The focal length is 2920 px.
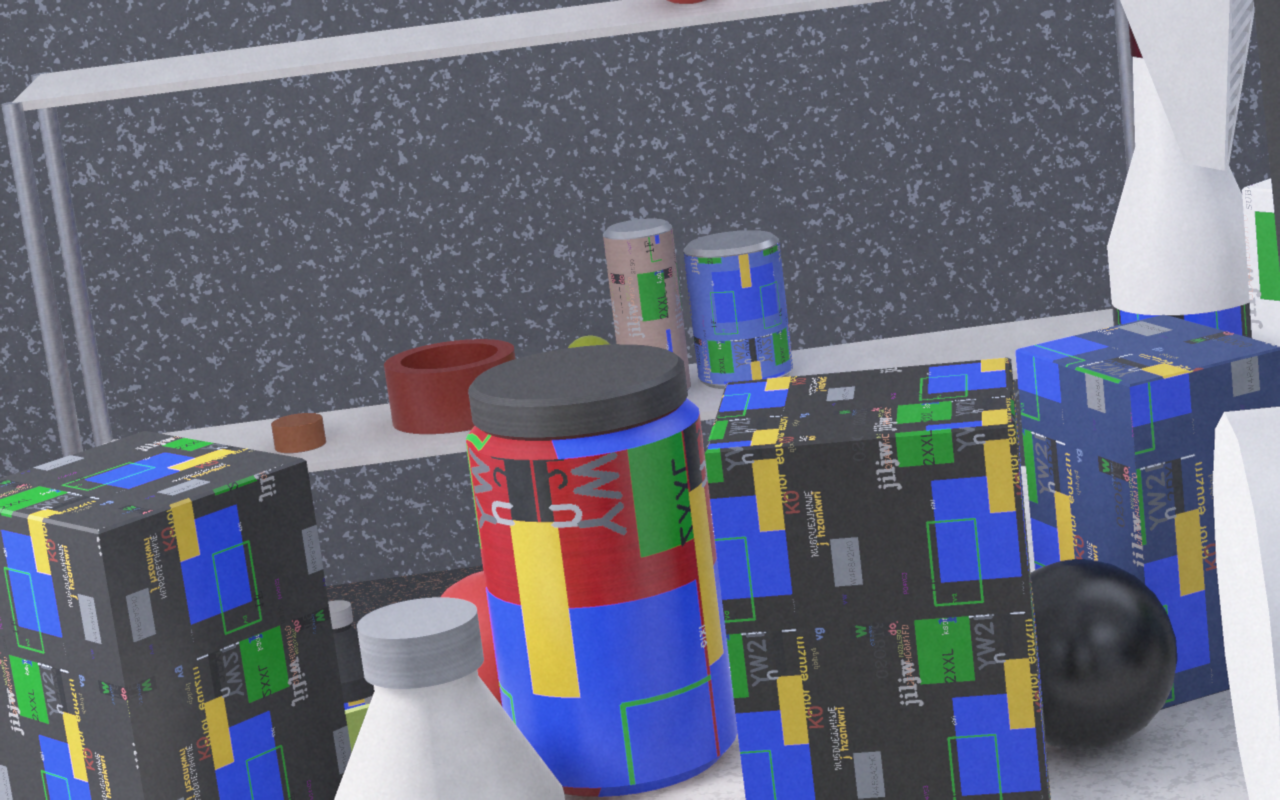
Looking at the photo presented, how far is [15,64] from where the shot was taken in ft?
12.11

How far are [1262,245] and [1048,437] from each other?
0.11 meters

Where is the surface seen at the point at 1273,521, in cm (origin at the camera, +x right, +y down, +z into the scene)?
(12.5, 2.4, 57.9)

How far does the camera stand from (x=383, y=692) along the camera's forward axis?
72.0cm

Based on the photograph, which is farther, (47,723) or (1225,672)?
(1225,672)

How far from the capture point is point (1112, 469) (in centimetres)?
104.7

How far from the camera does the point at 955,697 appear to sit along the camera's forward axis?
0.71 metres

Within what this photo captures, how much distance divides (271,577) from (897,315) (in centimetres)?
310.8

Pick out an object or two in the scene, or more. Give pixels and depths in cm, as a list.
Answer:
- ball (1099, 653): 99.3 cm

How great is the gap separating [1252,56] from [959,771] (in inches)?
125.92

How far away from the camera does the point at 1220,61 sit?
2.771 feet

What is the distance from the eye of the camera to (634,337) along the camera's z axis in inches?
87.48

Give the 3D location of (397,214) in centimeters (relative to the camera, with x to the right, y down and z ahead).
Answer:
(-31.2, -23.9, 376.7)

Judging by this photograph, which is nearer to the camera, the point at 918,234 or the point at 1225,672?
the point at 1225,672

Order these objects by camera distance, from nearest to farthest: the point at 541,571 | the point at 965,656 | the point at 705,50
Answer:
the point at 965,656
the point at 541,571
the point at 705,50

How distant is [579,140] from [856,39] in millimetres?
378

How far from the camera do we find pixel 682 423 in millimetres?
1022

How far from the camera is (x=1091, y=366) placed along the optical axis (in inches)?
41.52
